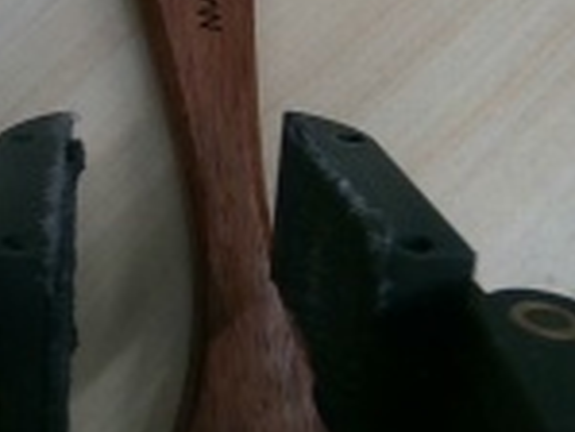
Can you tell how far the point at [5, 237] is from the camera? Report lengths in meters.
0.074 m
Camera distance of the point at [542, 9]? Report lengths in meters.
0.158 m
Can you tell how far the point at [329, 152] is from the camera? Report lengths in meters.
0.095 m
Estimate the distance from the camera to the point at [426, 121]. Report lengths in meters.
0.150 m
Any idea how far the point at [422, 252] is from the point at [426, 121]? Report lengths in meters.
0.073 m
